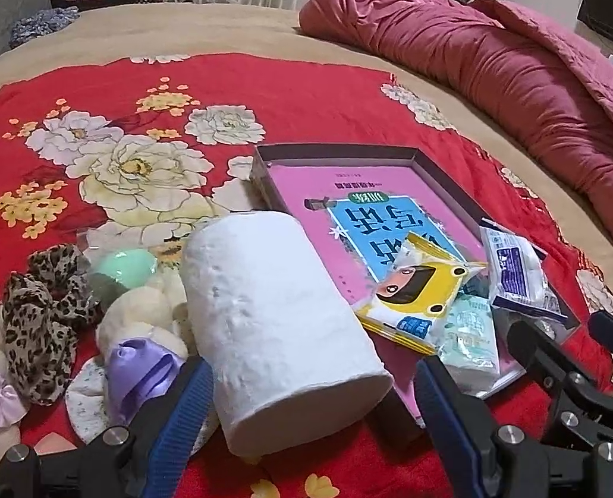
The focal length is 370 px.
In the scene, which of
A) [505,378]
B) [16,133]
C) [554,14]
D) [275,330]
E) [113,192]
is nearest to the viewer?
[275,330]

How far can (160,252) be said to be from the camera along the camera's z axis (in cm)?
27.5

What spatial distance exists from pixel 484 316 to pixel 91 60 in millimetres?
841

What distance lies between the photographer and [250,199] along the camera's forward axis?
0.349 meters

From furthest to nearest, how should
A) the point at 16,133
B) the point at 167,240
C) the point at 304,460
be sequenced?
the point at 16,133, the point at 167,240, the point at 304,460

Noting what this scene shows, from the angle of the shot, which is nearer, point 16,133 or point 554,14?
point 16,133

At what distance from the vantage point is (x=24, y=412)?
0.151m

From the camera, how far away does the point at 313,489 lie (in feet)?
0.579

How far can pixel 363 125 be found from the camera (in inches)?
21.86

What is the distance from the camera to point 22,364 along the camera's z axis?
0.488 ft

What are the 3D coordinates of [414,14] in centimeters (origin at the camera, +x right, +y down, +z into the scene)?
(32.6, -73.4, 93.0)

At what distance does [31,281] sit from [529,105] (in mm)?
882

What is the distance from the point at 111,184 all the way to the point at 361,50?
3.215ft

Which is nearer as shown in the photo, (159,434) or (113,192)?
(159,434)

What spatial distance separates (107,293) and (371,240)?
0.230 metres

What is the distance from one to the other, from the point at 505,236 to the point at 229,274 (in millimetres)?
250

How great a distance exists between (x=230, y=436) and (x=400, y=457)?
0.370 ft

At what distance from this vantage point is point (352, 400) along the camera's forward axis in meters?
0.172

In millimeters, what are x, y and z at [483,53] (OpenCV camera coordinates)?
(444, -505, 756)

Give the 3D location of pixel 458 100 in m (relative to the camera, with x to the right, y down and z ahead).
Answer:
(0.401, -0.402, 0.861)

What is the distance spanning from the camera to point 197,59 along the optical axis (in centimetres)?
62.3

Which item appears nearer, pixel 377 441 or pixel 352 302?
pixel 377 441

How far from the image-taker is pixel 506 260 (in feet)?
0.932
